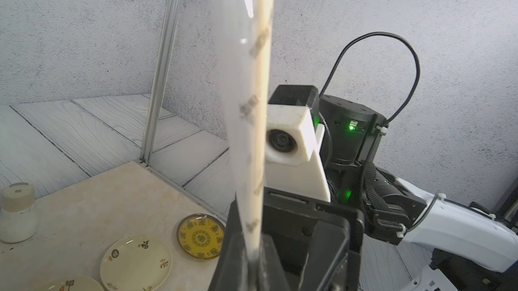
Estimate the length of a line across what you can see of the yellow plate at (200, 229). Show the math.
True size ≈ 12.0 cm
Edges: (194, 256), (205, 214)
Size in pixels = √((205 − 194)² + (256 − 214)²) = 43 px
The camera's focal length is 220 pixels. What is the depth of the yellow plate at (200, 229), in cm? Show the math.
Depth = focal length × true size ÷ size in pixels = 220 × 12.0 ÷ 43 = 61.4 cm
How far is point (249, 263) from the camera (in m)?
0.078
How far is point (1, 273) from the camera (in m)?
0.426
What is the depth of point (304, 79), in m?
0.632
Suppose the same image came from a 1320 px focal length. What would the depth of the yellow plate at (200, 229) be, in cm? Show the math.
Depth = focal length × true size ÷ size in pixels = 1320 × 12.0 ÷ 43 = 368.4 cm
